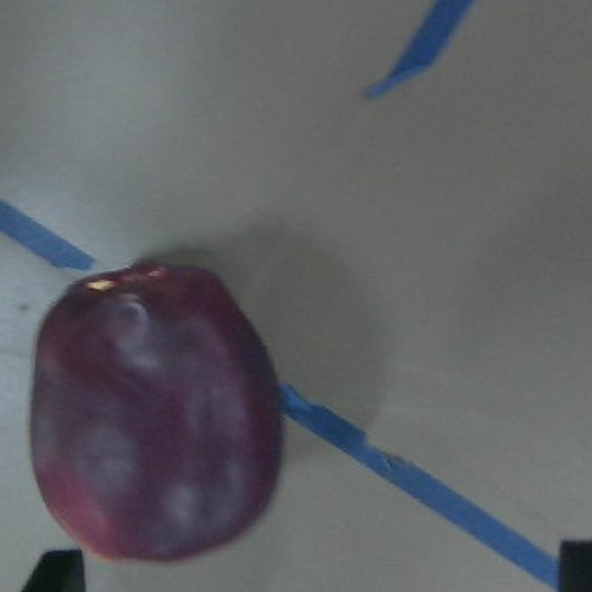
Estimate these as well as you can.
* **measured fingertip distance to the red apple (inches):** 3
